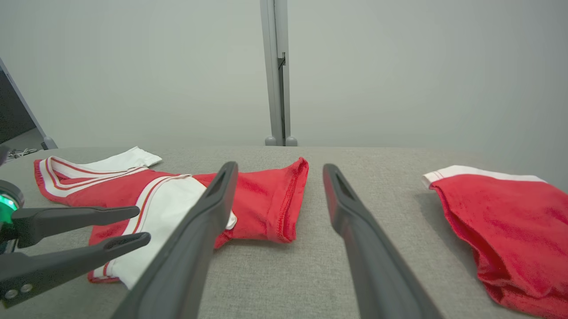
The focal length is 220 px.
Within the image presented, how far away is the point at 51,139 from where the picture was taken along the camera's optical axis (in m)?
0.860

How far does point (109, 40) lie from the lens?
0.617 meters

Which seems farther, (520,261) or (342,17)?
(342,17)

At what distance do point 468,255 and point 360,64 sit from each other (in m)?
0.493

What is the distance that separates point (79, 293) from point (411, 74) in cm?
72.1

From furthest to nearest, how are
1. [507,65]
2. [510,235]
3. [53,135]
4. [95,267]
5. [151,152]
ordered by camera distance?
[53,135], [507,65], [151,152], [510,235], [95,267]

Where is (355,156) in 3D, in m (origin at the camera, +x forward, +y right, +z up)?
(0.371, 0.124, 0.001)

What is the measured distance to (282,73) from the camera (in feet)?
2.025

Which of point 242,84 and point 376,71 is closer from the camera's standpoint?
point 376,71

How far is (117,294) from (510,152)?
36.98 inches

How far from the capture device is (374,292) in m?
0.056

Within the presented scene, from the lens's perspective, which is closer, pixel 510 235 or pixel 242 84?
pixel 510 235

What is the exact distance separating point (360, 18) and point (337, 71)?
0.422ft

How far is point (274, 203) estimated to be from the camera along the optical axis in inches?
8.40

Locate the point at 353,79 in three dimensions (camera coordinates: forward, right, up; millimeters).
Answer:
(580, 190, 208)

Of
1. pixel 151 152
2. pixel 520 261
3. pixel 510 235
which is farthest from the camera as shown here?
pixel 151 152

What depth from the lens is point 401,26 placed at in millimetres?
503

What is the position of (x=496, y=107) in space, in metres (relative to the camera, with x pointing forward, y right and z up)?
(0.558, 0.575, 0.133)

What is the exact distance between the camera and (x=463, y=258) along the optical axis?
0.649ft

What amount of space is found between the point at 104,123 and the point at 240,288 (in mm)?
885

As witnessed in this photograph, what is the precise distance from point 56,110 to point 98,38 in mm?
391

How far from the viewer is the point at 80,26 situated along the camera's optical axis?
0.606 m

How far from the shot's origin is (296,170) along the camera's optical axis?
0.263m
